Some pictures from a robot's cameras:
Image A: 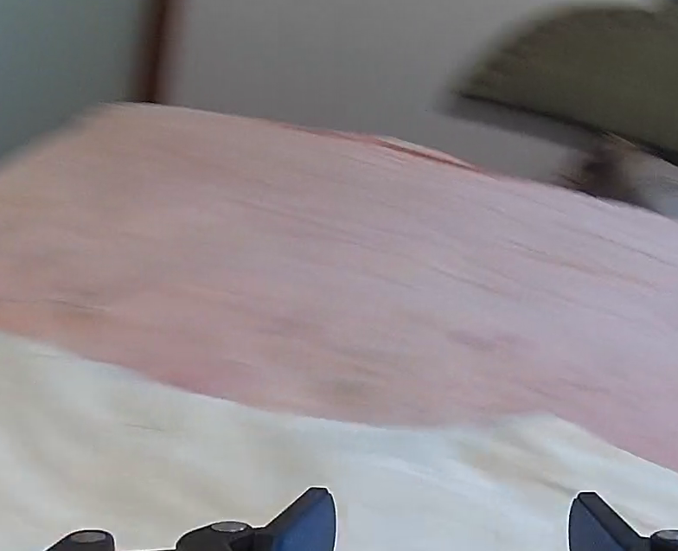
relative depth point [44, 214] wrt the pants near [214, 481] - 214 mm
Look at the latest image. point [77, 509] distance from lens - 248 mm
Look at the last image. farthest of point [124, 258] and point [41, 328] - point [124, 258]
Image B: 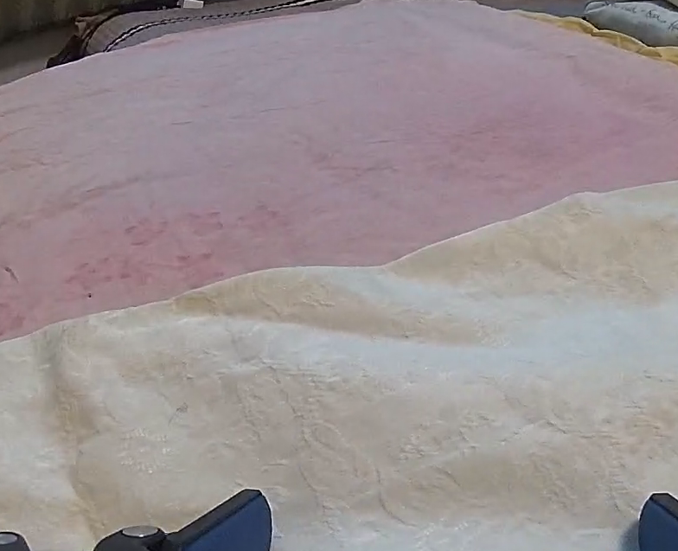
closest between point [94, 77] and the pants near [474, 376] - the pants near [474, 376]
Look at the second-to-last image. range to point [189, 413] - 310 mm
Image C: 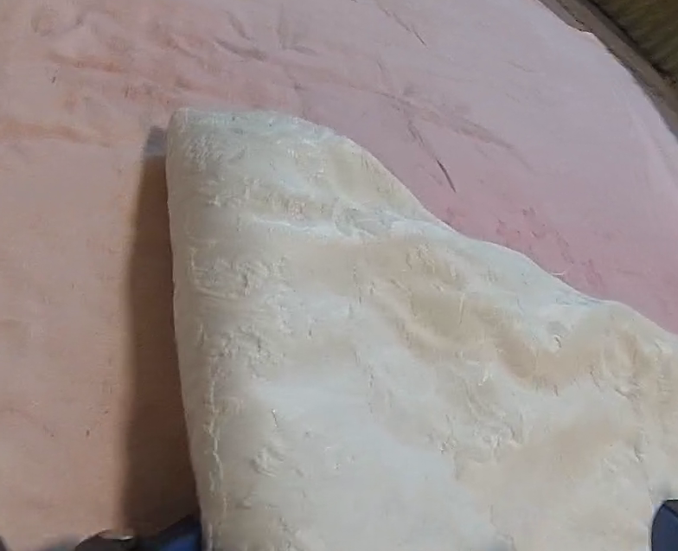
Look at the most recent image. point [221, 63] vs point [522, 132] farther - point [522, 132]
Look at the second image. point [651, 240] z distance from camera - 240 mm
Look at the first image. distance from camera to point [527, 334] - 479 mm
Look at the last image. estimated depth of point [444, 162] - 312 mm
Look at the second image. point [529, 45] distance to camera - 569 mm
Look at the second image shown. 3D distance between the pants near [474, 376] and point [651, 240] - 119 mm
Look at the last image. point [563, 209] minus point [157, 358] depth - 226 mm
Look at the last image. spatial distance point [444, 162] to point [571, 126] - 241 mm
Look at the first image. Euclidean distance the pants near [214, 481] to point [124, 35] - 1435 mm
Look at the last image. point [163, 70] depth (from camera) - 219 mm
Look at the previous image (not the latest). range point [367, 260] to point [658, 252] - 114 mm
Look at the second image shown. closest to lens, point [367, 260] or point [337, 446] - point [337, 446]
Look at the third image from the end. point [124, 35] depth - 1449 mm
